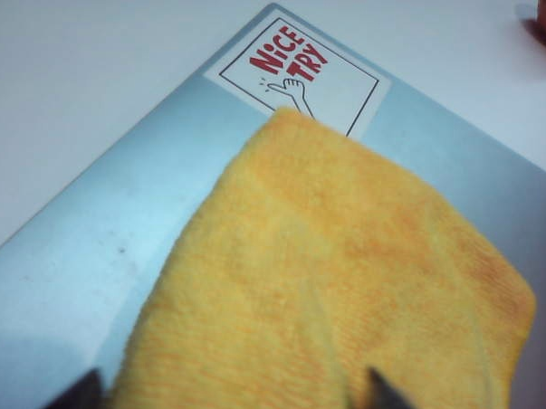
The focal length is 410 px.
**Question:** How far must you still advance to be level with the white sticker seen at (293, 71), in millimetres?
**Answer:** 191

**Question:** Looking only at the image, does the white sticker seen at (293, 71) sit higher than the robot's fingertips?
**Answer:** yes

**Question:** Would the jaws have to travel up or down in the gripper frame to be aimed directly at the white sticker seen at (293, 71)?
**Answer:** up

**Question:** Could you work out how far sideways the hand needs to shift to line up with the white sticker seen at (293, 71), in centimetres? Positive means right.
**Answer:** +2.0

